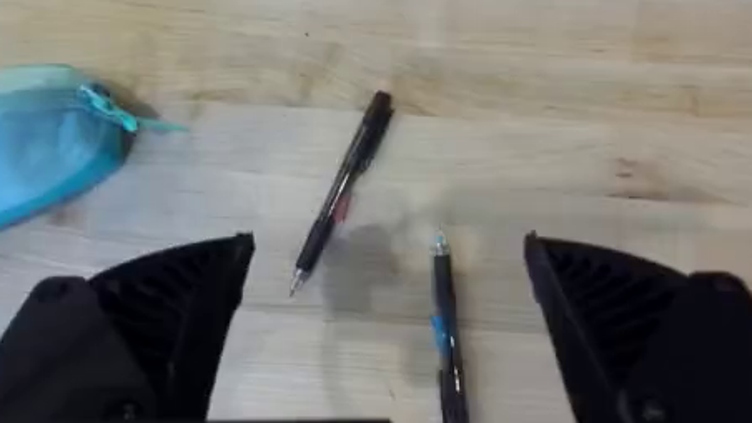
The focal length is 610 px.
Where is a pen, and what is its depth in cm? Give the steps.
Position in the image: (363, 147)
Edges: (293, 294), (388, 94)
Size in pixels = √((388 - 293)² + (294 - 94)²) = 221 px
Physical size ≈ 14.5 cm
Distance from the camera = focal length × physical size / size in pixels = 610 × 14.5 / 221 = 40.0 cm
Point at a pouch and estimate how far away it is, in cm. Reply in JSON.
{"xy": [4, 145], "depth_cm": 33.6}
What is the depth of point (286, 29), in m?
0.415
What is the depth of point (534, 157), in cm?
40.1
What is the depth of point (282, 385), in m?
0.394
